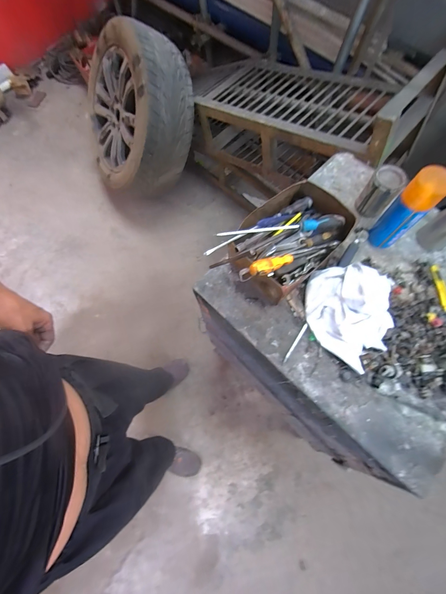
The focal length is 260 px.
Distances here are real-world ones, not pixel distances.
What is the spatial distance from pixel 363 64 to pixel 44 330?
69.32 inches

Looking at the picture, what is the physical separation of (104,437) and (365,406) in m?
0.486

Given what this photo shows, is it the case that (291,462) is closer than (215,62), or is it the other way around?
(291,462)

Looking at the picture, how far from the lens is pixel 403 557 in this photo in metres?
1.014

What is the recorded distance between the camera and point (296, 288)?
2.008ft

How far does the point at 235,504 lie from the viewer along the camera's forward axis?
3.633ft

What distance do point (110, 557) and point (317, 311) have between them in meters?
1.343

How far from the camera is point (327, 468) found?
1106 millimetres

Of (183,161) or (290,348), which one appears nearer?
(290,348)

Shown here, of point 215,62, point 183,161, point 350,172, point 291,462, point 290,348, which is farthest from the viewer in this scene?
point 215,62

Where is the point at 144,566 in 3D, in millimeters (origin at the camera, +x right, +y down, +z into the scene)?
(-320, 1096, 1054)

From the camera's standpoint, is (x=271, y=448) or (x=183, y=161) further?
(x=183, y=161)

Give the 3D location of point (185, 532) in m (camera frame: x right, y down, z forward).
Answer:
(-0.157, 0.980, 1.077)

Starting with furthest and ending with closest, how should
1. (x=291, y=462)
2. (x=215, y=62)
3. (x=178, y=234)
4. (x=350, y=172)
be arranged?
1. (x=215, y=62)
2. (x=178, y=234)
3. (x=291, y=462)
4. (x=350, y=172)

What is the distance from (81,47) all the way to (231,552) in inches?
121.23

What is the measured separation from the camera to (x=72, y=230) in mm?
1578

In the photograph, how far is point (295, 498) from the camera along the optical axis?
1.099 meters

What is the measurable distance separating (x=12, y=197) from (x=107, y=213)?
0.656m

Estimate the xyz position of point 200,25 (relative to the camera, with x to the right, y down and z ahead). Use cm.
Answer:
(-14.6, -178.6, 170.4)

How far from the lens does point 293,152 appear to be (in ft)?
4.603

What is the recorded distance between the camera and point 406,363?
1.772 feet

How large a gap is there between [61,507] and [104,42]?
1721 mm

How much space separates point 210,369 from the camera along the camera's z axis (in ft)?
4.155
